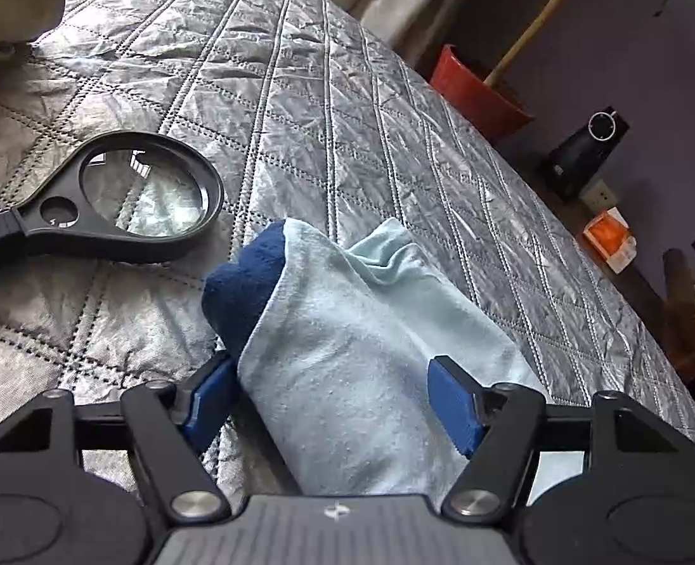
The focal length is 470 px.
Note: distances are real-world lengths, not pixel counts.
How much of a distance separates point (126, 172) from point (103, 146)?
0.016 metres

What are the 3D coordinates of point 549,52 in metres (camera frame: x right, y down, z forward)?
(0.530, -0.589, 1.037)

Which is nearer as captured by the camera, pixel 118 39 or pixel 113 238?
pixel 113 238

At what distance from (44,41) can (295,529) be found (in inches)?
10.47

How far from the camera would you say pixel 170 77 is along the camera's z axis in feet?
0.779

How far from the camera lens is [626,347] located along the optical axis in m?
0.389

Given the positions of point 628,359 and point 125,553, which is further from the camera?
point 628,359

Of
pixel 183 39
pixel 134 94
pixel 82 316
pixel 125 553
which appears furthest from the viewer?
pixel 183 39

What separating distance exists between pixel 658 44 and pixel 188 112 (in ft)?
3.928

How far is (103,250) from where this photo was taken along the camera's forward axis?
0.143 m

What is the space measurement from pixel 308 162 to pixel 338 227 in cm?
5.1

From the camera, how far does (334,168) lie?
10.84 inches

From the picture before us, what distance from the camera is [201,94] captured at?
24.5cm

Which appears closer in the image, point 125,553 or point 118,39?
point 125,553

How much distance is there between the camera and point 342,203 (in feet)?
0.834

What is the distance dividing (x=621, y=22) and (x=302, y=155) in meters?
1.127

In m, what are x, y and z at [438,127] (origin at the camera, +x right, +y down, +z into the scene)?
(0.094, -0.158, 0.457)

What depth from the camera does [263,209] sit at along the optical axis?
0.211 m

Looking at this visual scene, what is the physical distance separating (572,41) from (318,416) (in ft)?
4.042

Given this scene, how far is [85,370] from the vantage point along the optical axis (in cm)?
11.9

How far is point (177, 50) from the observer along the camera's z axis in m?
0.263

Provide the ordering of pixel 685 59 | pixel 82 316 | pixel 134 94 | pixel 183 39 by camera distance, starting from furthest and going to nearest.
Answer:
pixel 685 59 > pixel 183 39 > pixel 134 94 > pixel 82 316

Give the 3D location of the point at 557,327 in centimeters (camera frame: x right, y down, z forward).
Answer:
(15.2, 3.4, 31.8)
